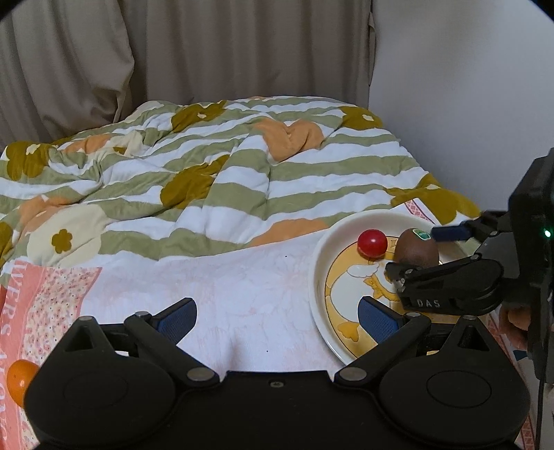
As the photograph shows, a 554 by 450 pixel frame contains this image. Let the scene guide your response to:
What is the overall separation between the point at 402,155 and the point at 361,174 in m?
0.19

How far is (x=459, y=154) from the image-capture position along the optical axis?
686mm

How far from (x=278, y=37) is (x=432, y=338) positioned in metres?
1.29

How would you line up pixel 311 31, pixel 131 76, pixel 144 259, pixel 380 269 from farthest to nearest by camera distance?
pixel 311 31, pixel 131 76, pixel 144 259, pixel 380 269

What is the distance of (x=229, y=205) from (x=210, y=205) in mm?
41

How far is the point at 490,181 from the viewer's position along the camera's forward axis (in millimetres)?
582

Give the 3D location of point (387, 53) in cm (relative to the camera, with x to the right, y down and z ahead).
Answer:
(48.3, -82.6, 84.0)

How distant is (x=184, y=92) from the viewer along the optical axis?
3.470ft

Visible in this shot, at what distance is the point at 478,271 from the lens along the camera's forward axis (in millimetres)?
143

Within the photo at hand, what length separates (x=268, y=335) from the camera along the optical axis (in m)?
0.23

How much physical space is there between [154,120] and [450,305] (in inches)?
41.47

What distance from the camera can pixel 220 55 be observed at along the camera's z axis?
0.96 m

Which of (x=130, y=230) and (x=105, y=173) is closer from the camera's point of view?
(x=130, y=230)

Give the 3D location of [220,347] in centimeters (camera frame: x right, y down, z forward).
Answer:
(-5.2, 9.6, 21.9)

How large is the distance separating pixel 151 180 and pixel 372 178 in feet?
1.99

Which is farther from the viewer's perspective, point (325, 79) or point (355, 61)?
point (325, 79)

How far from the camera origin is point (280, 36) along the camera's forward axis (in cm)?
92.2

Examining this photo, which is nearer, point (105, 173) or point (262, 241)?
point (262, 241)

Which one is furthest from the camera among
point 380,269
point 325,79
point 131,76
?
point 325,79

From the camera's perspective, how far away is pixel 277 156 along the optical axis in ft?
2.33

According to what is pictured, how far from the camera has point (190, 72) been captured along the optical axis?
0.99 m

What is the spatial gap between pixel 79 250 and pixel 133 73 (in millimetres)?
867

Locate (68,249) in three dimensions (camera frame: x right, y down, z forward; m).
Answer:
(-0.527, 0.020, 0.496)
